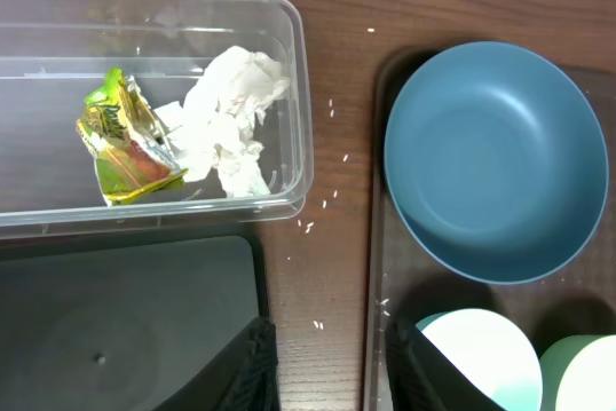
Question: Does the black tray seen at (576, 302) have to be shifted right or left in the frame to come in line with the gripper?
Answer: left

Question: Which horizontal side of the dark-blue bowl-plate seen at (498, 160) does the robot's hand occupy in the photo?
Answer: left

